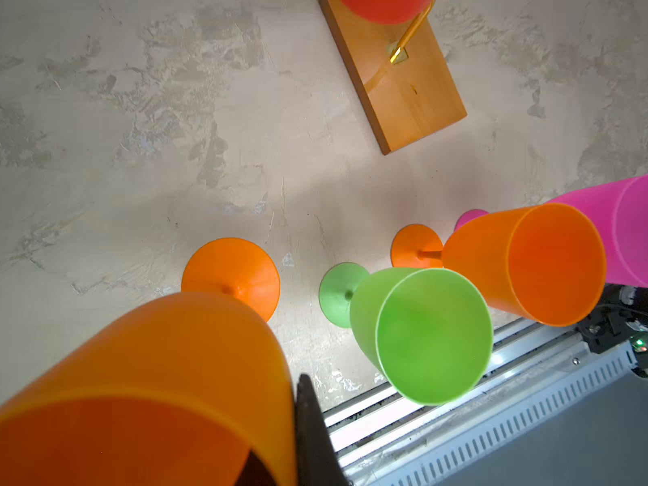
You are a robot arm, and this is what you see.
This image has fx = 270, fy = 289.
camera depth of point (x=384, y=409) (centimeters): 36.0
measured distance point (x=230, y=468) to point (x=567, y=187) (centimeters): 54.1
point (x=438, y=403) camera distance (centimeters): 19.0
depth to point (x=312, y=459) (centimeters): 6.4
